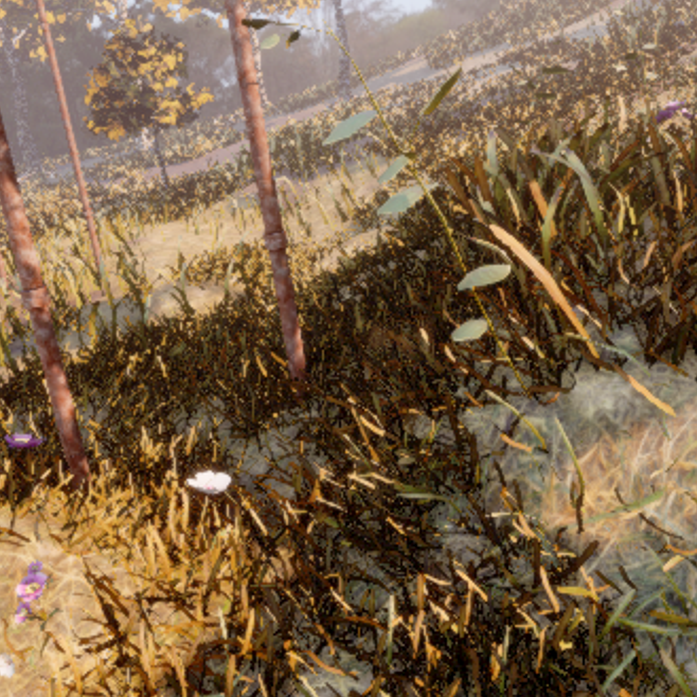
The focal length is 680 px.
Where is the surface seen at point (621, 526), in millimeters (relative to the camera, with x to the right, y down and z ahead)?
(1282, 840, 3581)

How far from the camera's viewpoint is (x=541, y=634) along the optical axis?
3113mm

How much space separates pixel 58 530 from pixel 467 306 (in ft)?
11.2

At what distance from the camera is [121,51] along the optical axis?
27.2 m

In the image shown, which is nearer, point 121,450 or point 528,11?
point 121,450

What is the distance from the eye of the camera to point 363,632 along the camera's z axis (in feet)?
12.4

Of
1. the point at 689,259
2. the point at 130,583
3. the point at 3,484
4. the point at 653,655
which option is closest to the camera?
the point at 653,655

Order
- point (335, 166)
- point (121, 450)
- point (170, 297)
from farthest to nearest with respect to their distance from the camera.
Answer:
point (335, 166) → point (170, 297) → point (121, 450)

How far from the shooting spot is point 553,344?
440 centimetres

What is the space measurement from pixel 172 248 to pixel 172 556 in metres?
12.1

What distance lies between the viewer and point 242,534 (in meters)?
4.20

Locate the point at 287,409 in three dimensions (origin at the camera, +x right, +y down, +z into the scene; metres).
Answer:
(-0.61, 0.56, 6.40)

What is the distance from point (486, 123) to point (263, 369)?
47.9 feet

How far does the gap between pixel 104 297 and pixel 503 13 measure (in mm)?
43027

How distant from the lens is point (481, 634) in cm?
333

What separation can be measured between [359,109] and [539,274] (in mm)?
32504

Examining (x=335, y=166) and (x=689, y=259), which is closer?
(x=689, y=259)

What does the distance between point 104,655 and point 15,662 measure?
0.54 metres

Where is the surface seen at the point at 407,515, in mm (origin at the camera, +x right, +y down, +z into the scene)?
(317, 976, 4211)

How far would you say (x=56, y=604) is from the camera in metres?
4.07

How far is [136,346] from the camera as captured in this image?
900 centimetres

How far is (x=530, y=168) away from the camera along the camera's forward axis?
5980 millimetres

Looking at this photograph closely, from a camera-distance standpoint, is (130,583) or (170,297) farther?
(170,297)
